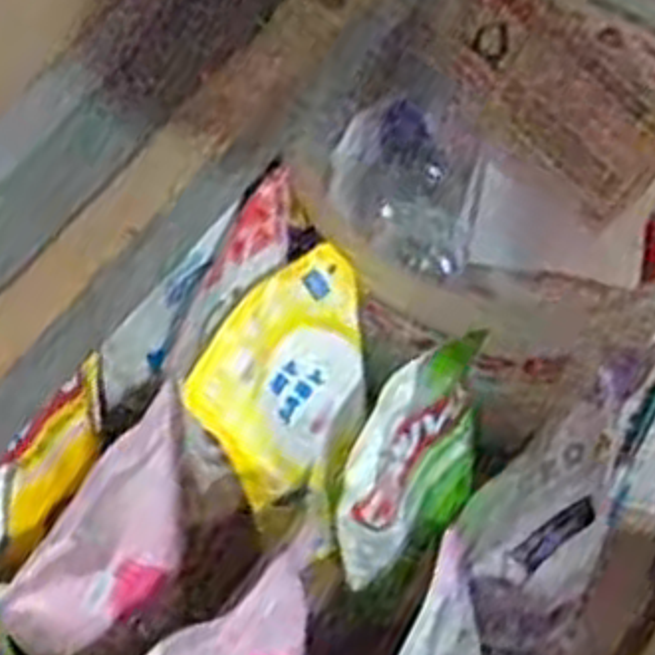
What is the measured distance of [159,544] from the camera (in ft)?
2.360

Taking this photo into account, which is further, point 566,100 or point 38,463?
point 566,100

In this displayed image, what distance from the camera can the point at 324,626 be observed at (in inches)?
31.05

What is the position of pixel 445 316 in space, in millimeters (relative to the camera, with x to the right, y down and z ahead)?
(62, -6, 717)

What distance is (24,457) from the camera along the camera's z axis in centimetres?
70.8

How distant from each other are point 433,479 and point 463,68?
26.4 cm

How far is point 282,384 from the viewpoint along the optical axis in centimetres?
72.8

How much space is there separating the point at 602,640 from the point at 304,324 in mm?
259

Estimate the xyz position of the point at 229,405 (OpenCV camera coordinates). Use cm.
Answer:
(-5.0, 4.0, 69.2)

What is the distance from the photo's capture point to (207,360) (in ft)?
2.224

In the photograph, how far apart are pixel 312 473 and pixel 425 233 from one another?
151mm

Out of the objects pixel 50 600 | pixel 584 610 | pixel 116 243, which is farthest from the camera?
pixel 584 610

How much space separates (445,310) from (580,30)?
177 millimetres

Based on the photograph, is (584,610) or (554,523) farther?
(584,610)

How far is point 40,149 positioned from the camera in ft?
1.095

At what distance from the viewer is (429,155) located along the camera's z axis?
2.746 ft

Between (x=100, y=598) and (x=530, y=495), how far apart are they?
22.3 cm

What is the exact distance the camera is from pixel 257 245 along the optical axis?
74.4 centimetres

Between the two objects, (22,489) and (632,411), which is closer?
(22,489)

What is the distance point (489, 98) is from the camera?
0.835 metres

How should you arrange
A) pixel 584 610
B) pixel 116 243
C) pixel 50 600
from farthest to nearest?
1. pixel 584 610
2. pixel 50 600
3. pixel 116 243

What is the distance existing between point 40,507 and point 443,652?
23.9 centimetres

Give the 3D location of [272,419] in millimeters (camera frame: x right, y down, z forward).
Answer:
(-29, 49, 719)
